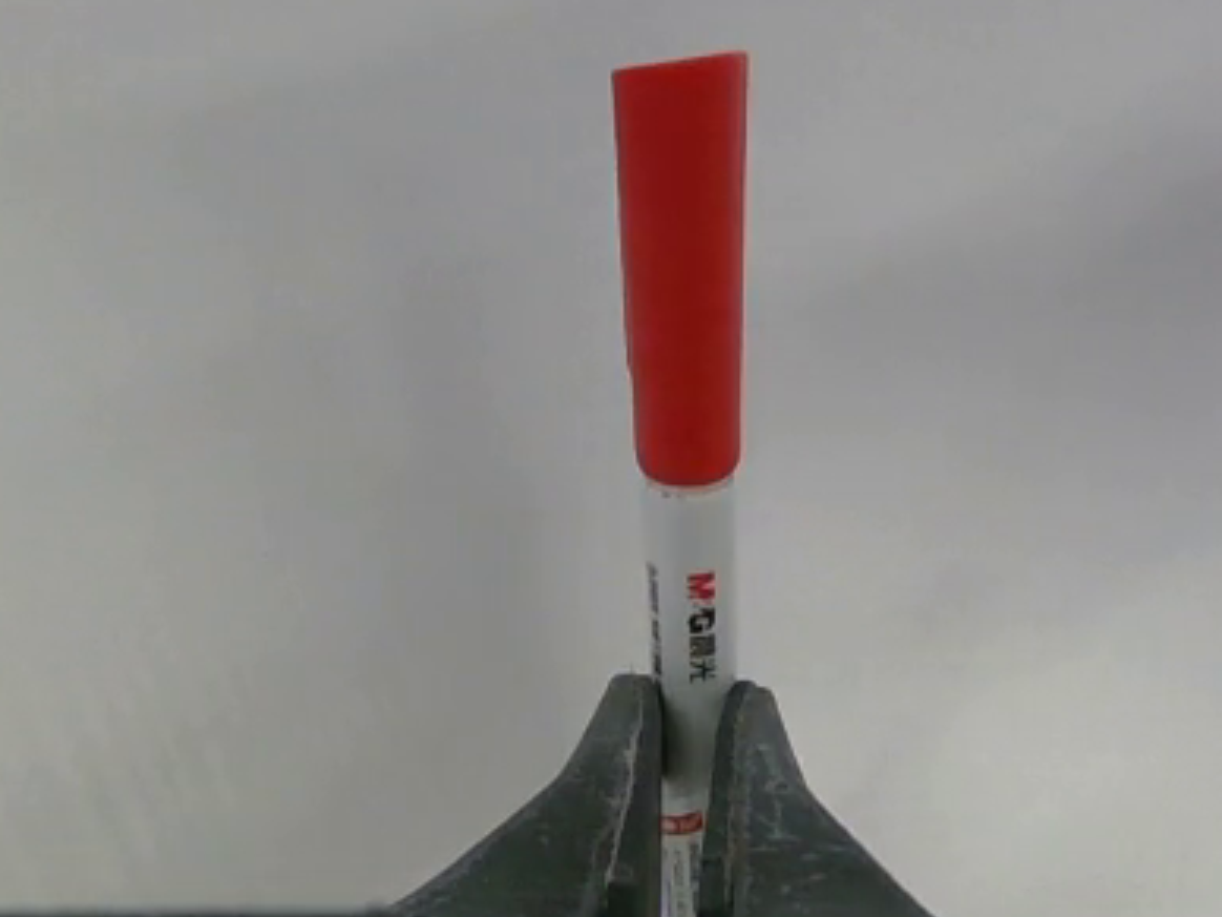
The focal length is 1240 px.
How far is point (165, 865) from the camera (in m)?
0.228
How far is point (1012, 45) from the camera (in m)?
0.370
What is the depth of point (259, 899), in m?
0.232
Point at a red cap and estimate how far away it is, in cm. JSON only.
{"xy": [678, 111], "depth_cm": 10.6}
